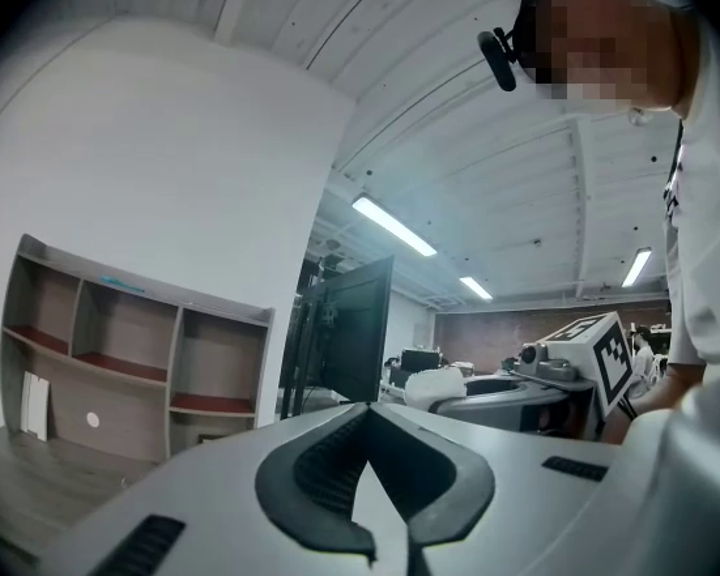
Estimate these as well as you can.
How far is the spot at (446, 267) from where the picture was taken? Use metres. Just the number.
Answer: 3.164
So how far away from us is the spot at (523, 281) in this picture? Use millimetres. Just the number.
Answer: 3234
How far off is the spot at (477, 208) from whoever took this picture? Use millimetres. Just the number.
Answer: 1977
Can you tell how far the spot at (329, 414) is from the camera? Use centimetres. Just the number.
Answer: 9.4
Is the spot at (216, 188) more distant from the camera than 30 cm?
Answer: yep
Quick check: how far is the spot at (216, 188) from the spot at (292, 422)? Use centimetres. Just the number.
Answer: 84.5
